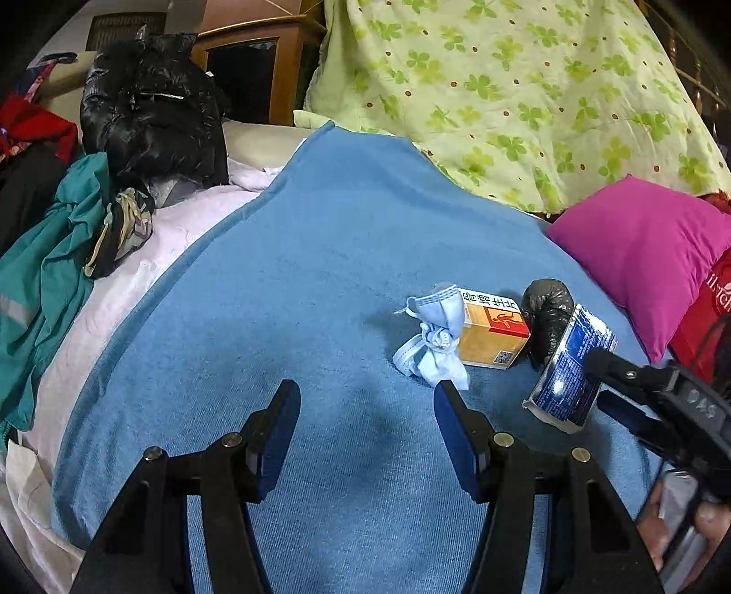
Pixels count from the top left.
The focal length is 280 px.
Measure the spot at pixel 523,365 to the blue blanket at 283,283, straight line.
~0.243 meters
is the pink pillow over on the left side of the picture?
no, it's on the right
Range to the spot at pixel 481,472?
~0.067 meters
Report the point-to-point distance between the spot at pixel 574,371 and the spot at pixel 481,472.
~0.154 meters
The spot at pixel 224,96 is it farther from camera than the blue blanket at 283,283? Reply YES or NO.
YES
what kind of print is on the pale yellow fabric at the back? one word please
floral
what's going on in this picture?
black gripper fingers reach over a bed with a blue cover holding a knotted light blue mask, a small box, a blue packet and a dark puffy item, with pillows and piled clothes around and part of a hand at the right edge.
